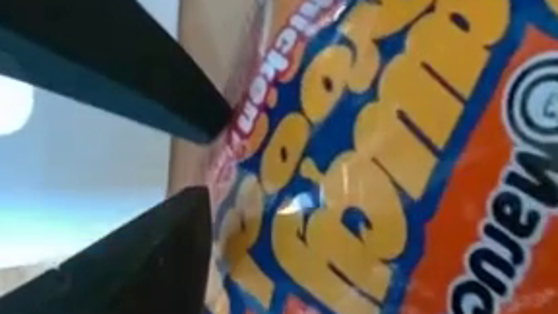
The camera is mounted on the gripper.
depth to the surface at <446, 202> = 3in
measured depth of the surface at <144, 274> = 3in
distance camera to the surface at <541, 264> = 3in
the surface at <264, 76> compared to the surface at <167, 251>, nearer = the surface at <167, 251>
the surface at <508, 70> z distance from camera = 3in
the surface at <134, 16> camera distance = 5in
